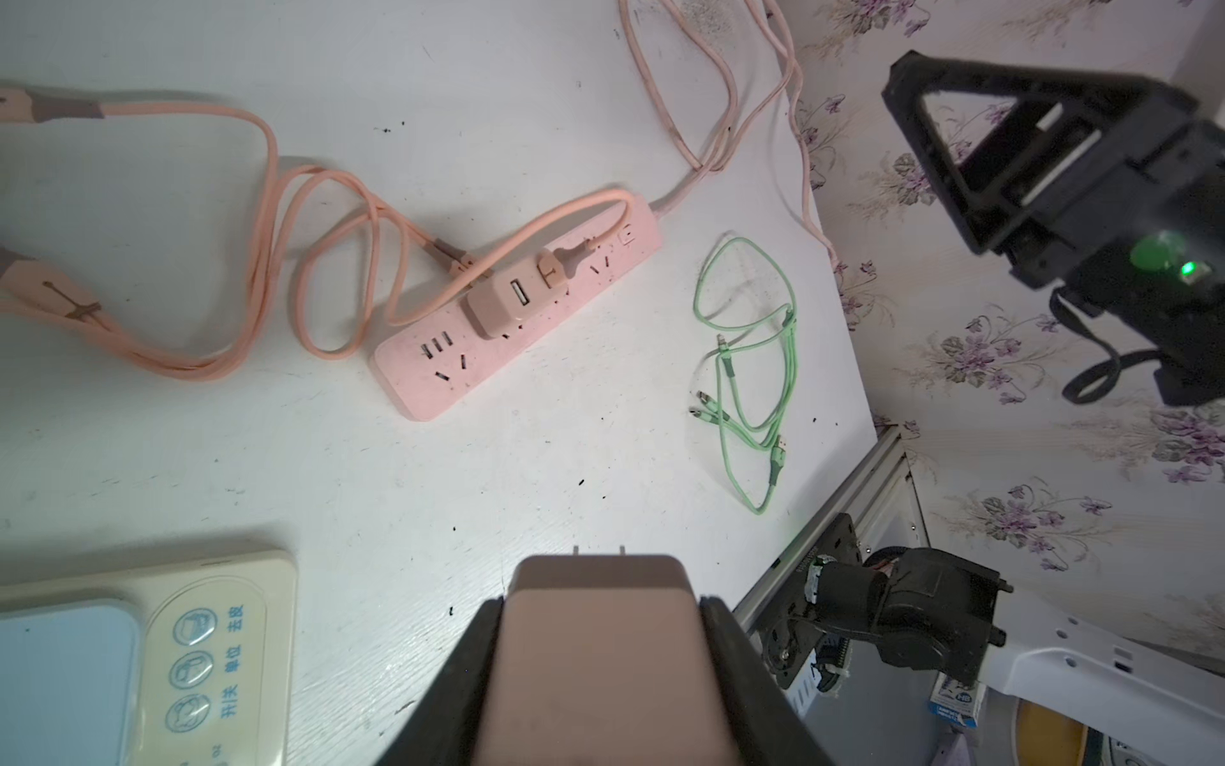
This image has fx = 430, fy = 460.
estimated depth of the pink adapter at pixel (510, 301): 20.8 cm
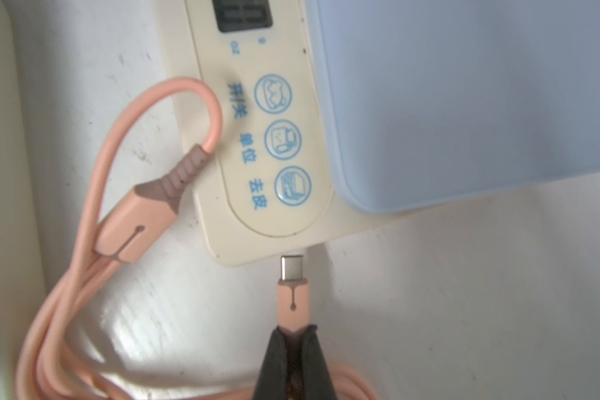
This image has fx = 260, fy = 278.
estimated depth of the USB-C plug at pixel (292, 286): 8.5 cm
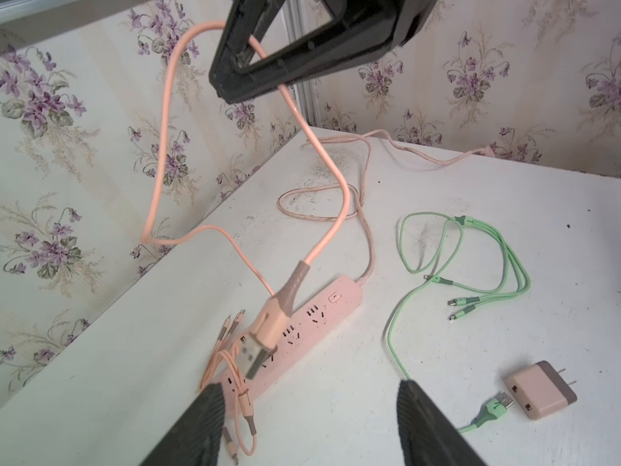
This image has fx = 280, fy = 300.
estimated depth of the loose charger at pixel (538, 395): 29.4 cm
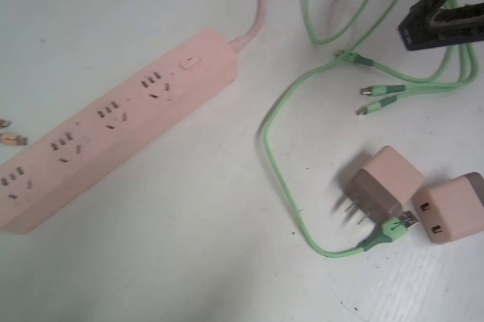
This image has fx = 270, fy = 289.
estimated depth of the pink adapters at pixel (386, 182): 20.9 cm
